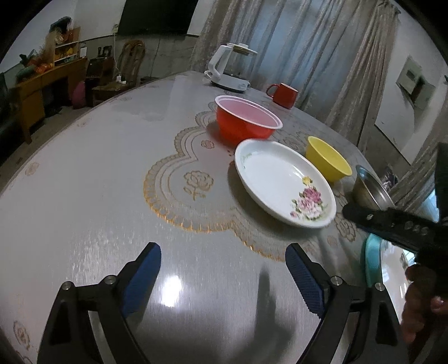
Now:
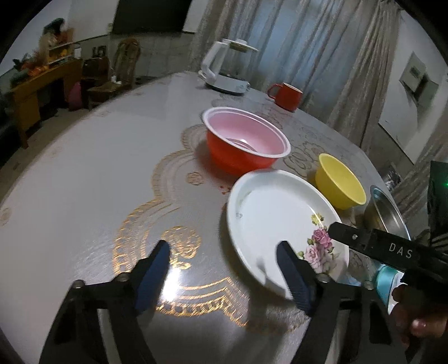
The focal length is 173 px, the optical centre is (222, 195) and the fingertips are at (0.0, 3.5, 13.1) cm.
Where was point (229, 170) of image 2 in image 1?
[234, 140]
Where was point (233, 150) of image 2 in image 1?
[237, 121]
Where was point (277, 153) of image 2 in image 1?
[272, 126]
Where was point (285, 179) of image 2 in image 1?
[278, 148]
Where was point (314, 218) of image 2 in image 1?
[304, 180]
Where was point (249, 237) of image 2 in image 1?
[253, 182]
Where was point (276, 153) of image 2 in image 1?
[271, 126]
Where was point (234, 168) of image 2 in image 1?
[237, 138]
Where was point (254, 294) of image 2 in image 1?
[260, 222]
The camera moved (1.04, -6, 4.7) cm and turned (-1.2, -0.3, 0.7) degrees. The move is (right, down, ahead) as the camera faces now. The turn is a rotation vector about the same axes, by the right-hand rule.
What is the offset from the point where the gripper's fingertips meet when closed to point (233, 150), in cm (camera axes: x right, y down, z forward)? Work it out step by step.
Same point in image 1: (237, 121)
Lens distortion: too large to triangulate
Depth ≈ 17.3 cm
Right of the camera = (x − centre x) × depth ÷ focal length = (233 − 222) × 17.3 ÷ 173 = 1.1 cm
Down from the camera = (y − centre y) × depth ÷ focal length = (150 − 195) × 17.3 ÷ 173 = -4.5 cm
From the fingertips = (right, down, depth) − fingertips = (1.1, -4.5, 17.3) − (0.0, 3.5, 13.1) = (1.1, -8.0, 4.2) cm
Between the fingers? no
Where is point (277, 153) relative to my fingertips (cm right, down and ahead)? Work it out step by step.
Same point in image 1: (272, 126)
Lens distortion: too large to triangulate
Depth ≈ 21.4 cm
Right of the camera ≈ 7.2 cm
Down from the camera ≈ -5.5 cm
From the fingertips = (right, down, depth) − fingertips = (7.2, -5.5, 21.4) − (0.0, 3.5, 13.1) = (7.2, -9.0, 8.3) cm
Between the fingers? no
